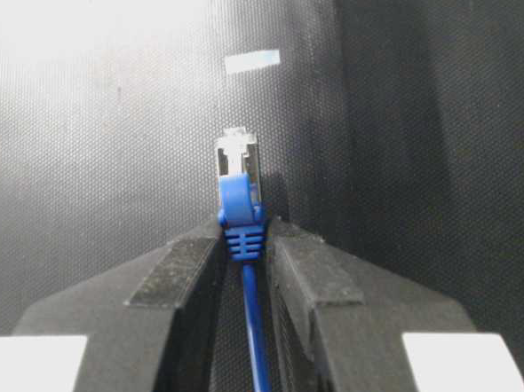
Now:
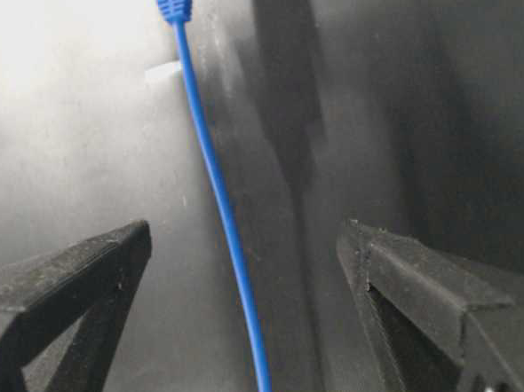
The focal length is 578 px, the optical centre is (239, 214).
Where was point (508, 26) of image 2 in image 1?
out of view
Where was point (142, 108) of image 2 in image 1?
[214, 116]
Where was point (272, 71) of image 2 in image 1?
[422, 92]
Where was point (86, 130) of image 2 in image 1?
[124, 135]
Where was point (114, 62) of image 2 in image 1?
[179, 38]
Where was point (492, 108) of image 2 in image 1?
out of view
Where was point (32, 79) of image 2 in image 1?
[51, 43]
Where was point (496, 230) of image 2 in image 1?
out of view
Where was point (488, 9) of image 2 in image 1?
out of view
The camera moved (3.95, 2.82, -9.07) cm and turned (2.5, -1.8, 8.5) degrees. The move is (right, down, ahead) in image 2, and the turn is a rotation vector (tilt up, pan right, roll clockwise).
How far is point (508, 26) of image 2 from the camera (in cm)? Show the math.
In image 1: out of view, so can't triangulate
Depth ~ 24.5 cm
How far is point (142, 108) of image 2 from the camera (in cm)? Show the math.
In image 1: (214, 116)
Lens distortion: small
Corrected for the turn = (214, 116) rotated by (-2.5, 1.8, -8.5) degrees = (220, 145)
Shift in x = 220 - 142 = 78 px
Pixels from centre = 220 - 239 = -19 px
Depth = (focal length * move right - pixels from centre * move ahead) / shift = (578 * 3.95 - (-19) * (-9.07)) / 78 = (2283.1 - 172.33) / 78 = 2110.77 / 78 = 27.1 cm
